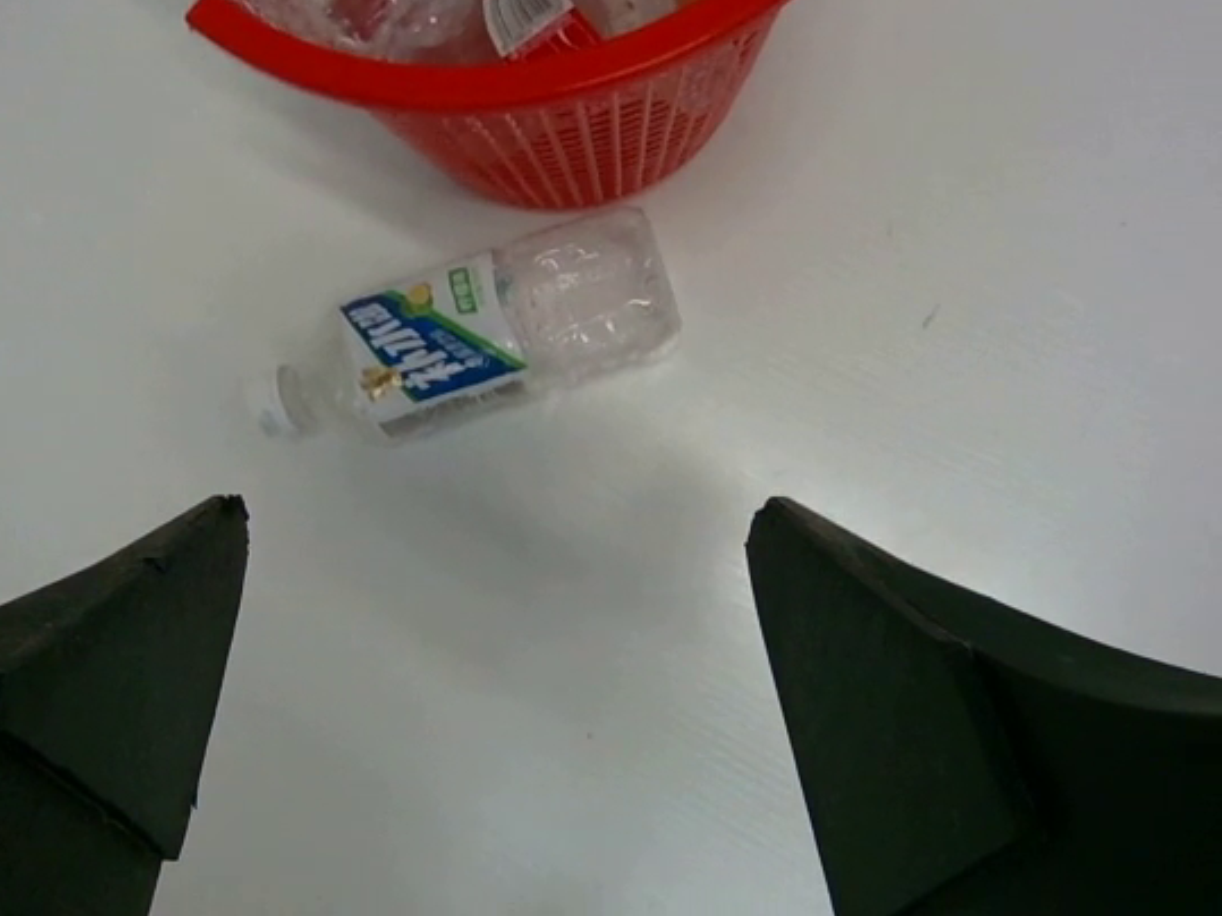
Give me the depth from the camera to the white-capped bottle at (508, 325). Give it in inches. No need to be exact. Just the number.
15

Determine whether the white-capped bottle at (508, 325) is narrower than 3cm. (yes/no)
No

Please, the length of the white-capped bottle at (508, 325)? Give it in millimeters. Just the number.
191

